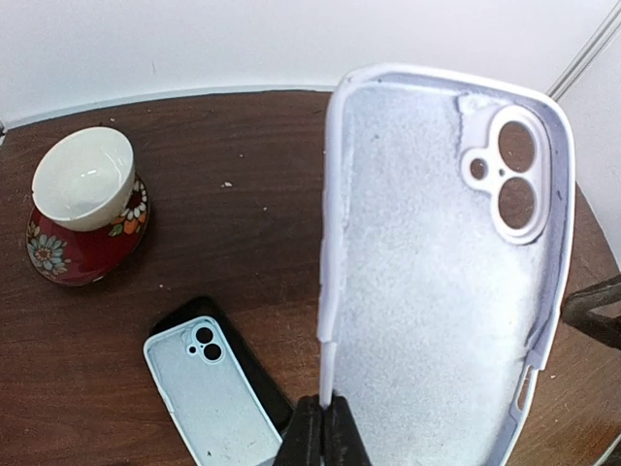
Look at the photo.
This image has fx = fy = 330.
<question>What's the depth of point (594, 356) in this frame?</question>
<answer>38.1 cm.</answer>
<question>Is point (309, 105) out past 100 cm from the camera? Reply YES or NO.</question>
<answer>NO.</answer>
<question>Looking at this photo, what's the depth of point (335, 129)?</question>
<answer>7.5 cm.</answer>
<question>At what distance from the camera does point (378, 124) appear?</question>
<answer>7.9 cm.</answer>
